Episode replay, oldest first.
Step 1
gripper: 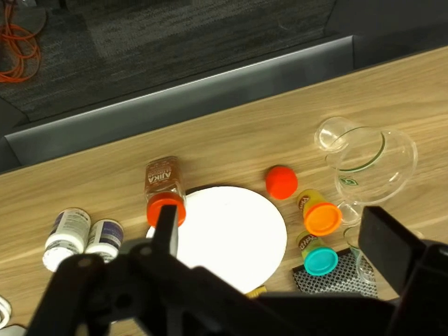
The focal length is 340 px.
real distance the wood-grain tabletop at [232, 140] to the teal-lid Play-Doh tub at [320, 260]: 9 inches
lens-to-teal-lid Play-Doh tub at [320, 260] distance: 20 inches
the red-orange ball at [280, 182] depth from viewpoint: 18 inches
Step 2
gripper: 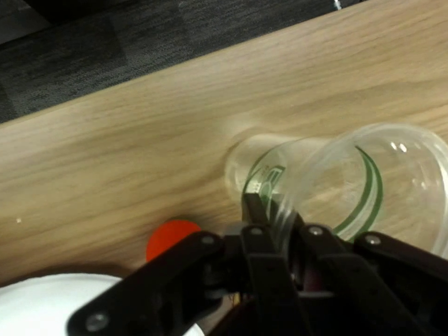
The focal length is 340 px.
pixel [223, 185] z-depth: 10 inches
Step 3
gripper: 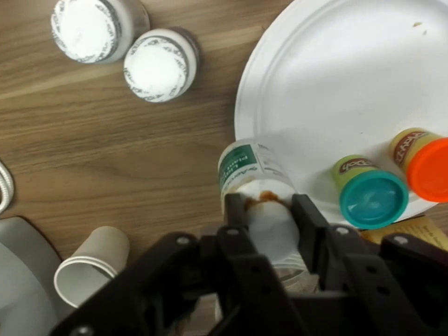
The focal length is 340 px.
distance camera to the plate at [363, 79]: 11 inches
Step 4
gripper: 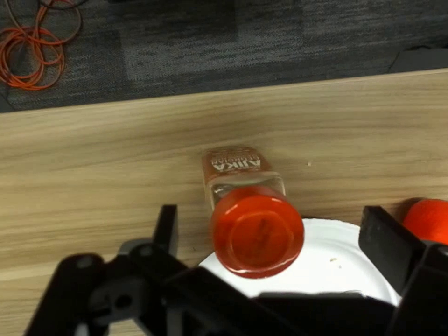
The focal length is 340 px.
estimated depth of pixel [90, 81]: 49 inches
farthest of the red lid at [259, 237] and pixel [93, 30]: pixel [93, 30]
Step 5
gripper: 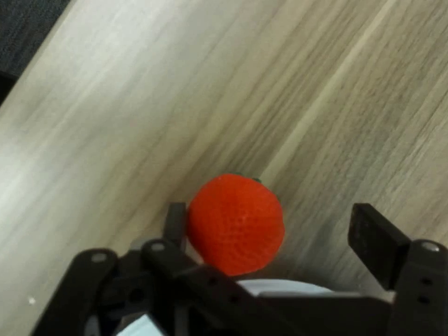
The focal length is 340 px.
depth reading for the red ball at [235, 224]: 5 inches
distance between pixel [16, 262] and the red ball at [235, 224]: 4 inches
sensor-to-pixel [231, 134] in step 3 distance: 12 inches
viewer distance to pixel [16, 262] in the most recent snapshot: 6 inches
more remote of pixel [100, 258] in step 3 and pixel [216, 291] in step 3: pixel [100, 258] in step 3
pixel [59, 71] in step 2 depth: 46 inches
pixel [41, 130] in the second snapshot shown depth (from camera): 8 inches
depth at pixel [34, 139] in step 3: 13 inches
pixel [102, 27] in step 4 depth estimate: 47 inches
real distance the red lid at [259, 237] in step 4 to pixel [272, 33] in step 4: 49 inches
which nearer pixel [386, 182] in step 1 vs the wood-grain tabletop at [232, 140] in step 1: the wood-grain tabletop at [232, 140] in step 1
